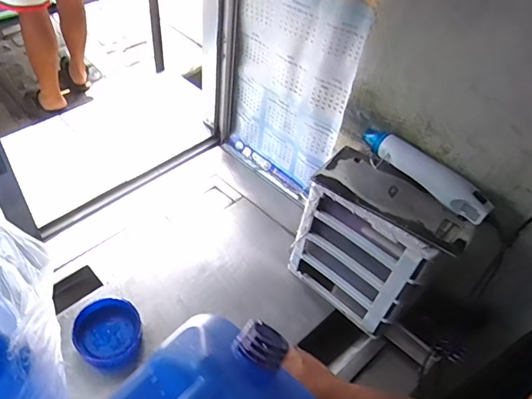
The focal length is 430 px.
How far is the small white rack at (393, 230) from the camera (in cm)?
76.2
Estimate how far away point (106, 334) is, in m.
0.763
